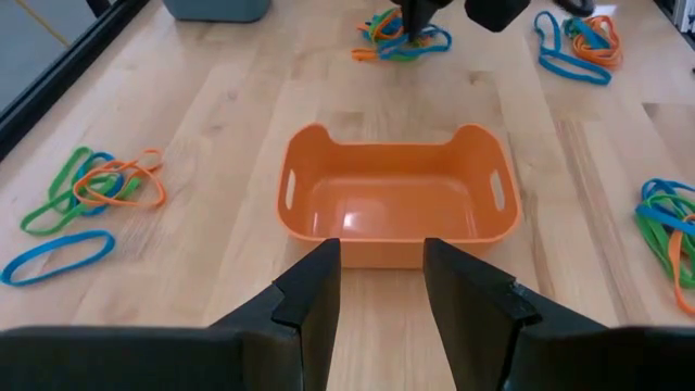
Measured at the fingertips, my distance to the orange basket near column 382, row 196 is one hundred eighty-six millimetres.
